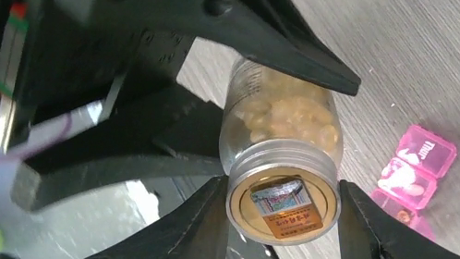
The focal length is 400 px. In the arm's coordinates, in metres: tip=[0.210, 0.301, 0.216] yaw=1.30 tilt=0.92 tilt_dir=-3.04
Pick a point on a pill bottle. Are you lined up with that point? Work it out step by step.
Pill bottle: pixel (281, 133)
Spot straight below the gripper: (282, 187)
Gap right in the image ≈ 0.004 m
Gap up in the image ≈ 0.021 m
Image right, in the arm's axes = (cos(yaw), sin(yaw)) = (cos(1.30), sin(1.30)) = (0.267, 0.964)
Image up, in the arm's axes = (-sin(yaw), cos(yaw)) = (-0.964, 0.267)
Move = gap right × image right + gap up × image up = 0.004 × (0.267, 0.964) + 0.021 × (-0.964, 0.267) = (-0.019, 0.009) m
Goal = tip + move = (0.210, 0.301) + (-0.019, 0.009) = (0.191, 0.310) m
Distance to move = √((-0.019)² + 0.009²) = 0.021 m
Lined up (within 0.02 m)? 0.021 ≥ 0.02, so no
